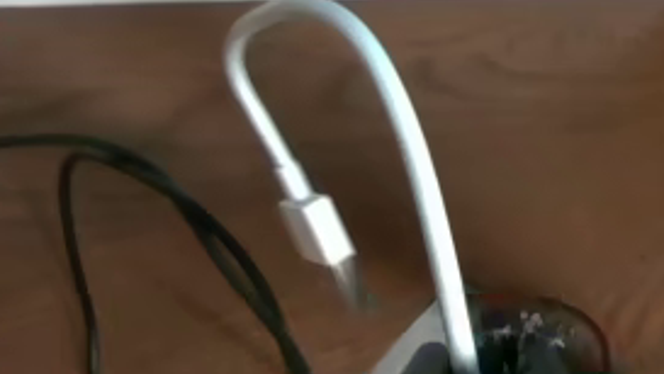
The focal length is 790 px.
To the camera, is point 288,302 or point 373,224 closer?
point 288,302

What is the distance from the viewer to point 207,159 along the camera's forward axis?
0.520 metres

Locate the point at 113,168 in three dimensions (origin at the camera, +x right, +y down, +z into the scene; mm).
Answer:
(-123, -12, 492)

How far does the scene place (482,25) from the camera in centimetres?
71.1

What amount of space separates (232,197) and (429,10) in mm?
276

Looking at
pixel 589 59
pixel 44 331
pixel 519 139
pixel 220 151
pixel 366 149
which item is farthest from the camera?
pixel 589 59

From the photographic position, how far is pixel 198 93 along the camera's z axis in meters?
0.542

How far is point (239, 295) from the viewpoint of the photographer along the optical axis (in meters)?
0.486

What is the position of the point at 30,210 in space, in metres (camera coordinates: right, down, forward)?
(-0.156, 0.010, 0.461)

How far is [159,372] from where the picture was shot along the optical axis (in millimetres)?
447

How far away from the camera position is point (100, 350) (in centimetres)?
44.1

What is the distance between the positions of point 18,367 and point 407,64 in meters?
0.354

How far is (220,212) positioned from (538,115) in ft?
1.031

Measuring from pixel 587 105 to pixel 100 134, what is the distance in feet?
1.432

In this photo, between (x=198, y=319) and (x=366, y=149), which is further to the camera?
(x=366, y=149)

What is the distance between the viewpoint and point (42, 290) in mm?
444

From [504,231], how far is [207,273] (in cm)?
23.1

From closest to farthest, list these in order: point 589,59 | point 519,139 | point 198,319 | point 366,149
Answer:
point 198,319 → point 366,149 → point 519,139 → point 589,59

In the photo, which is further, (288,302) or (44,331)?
(288,302)

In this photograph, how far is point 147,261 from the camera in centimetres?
47.3

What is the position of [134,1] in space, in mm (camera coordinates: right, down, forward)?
(-128, -125, 551)

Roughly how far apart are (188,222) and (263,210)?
4.8 cm

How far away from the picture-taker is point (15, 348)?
16.77 inches
